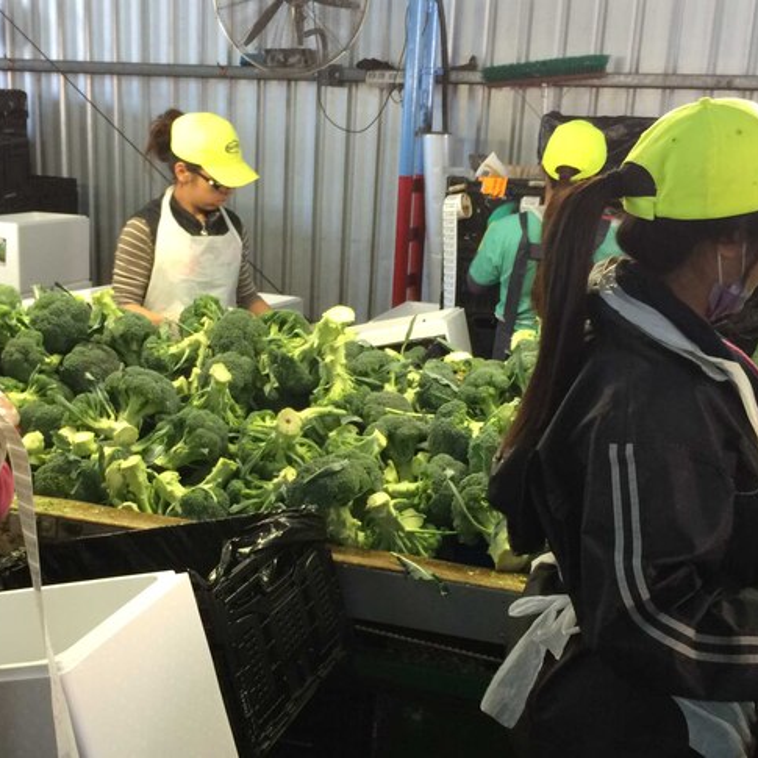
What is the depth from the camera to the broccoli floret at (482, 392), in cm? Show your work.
Opposite edges: (484, 359), (484, 418)
Physical size across the line of sight: about 15.2 cm
Apparent size = 418 - 359 = 59 px
Focal length: about 1000 px
Depth = focal length * physical size / apparent size = 1000 * 15.2 / 59 = 257.6 cm
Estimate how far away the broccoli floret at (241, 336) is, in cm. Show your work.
Opposite edges: (207, 333), (268, 333)
Physical size across the line of sight: about 16.9 cm
Apparent size = 268 - 207 = 61 px
Depth = focal length * physical size / apparent size = 1000 * 16.9 / 61 = 277.0 cm
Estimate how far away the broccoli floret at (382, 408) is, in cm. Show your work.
Opposite edges: (358, 415), (410, 401)
Physical size across the line of sight: about 13.6 cm
Apparent size = sqrt((410 - 358)^2 + (415 - 401)^2) = 54 px
Depth = focal length * physical size / apparent size = 1000 * 13.6 / 54 = 251.9 cm
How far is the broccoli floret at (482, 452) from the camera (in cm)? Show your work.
Opposite edges: (489, 425), (474, 473)
Physical size across the line of sight: about 10.7 cm
Apparent size = sqrt((489 - 474)^2 + (473 - 425)^2) = 50 px
Depth = focal length * physical size / apparent size = 1000 * 10.7 / 50 = 214.0 cm
